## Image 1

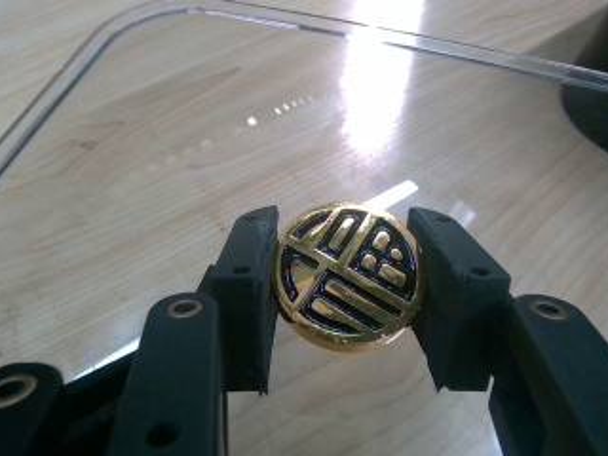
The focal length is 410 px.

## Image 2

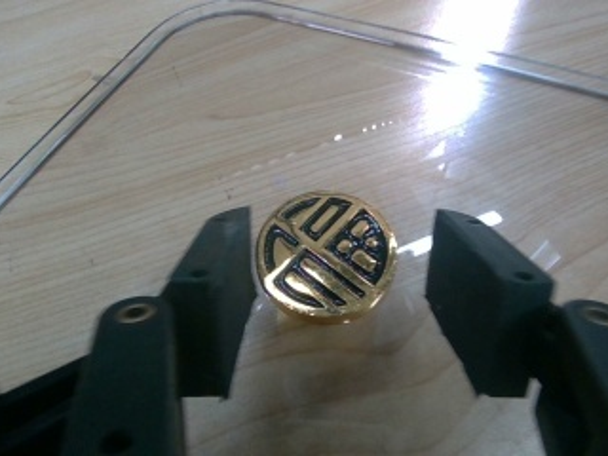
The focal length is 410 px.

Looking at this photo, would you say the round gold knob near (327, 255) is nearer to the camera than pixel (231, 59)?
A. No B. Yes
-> B
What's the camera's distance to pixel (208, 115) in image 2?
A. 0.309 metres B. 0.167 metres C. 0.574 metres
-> B
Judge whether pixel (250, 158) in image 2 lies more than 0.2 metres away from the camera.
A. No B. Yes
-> A
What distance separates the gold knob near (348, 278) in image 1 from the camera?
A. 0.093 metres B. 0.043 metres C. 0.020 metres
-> A
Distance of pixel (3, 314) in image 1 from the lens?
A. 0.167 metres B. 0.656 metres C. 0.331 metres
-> A
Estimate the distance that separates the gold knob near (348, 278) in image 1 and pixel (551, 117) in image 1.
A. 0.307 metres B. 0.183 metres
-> B
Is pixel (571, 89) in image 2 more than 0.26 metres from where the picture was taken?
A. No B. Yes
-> A
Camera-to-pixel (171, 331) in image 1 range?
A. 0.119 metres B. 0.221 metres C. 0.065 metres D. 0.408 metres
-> C
